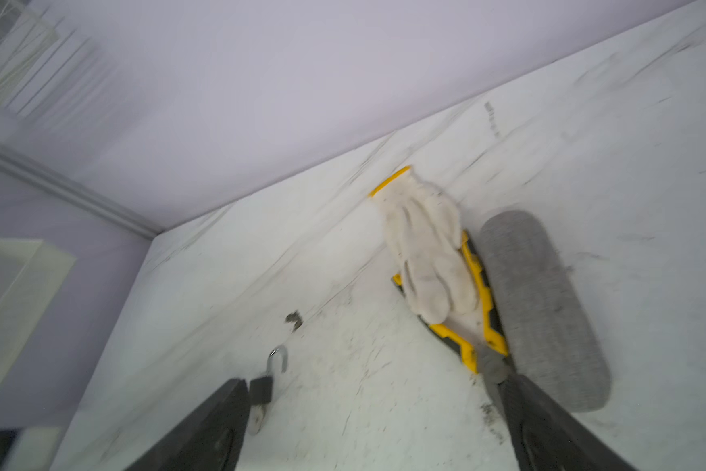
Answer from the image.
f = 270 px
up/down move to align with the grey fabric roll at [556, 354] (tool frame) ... Down by 7.4 cm
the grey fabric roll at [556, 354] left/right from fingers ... Right by 13.6 cm
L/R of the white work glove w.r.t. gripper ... Right
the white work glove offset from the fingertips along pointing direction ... 23.6 cm
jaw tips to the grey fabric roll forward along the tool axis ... 7.7 cm
